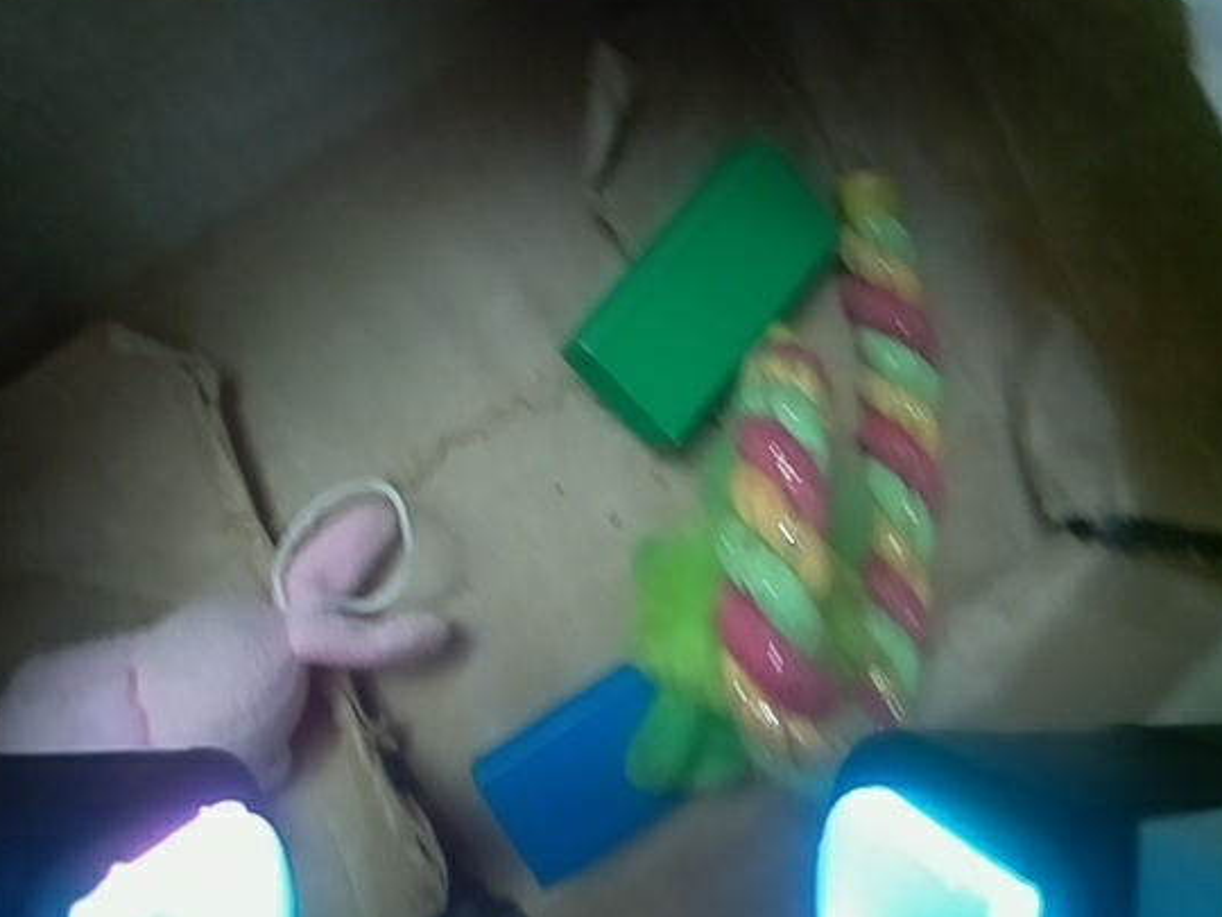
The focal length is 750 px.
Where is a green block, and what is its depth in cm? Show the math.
Position in the image: (752, 238)
Edge pixels: (613, 409), (802, 183)
Span in pixels = sqrt((802 - 613)**2 + (409 - 183)**2) = 295 px
True span ~ 6.3 cm
Distance = focal length * true span / span in pixels = 750 * 6.3 / 295 = 16.0 cm
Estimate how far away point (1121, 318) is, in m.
0.142
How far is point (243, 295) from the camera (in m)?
0.172
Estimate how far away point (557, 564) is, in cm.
17.6
